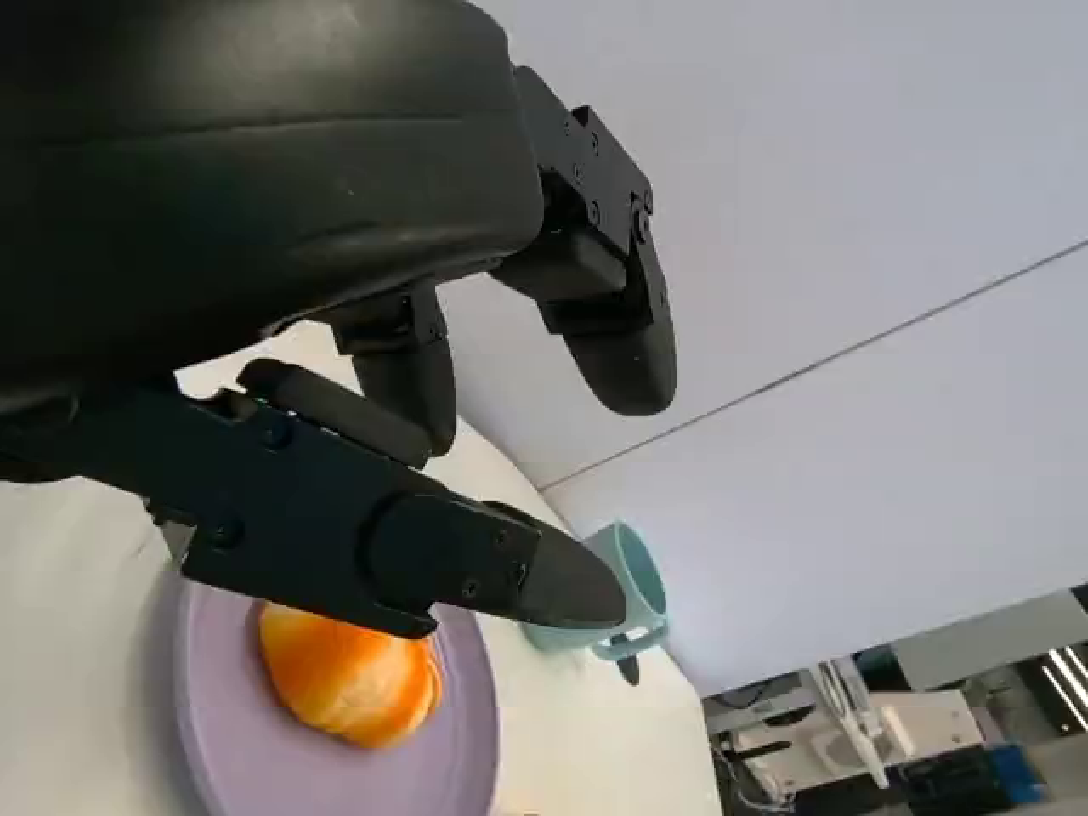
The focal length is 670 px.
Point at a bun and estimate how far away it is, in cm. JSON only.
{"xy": [347, 670], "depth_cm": 27.6}
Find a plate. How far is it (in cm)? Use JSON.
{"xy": [221, 747], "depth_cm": 24.5}
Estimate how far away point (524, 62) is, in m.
0.45
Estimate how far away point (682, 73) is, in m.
0.45
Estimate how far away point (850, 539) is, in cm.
66.5
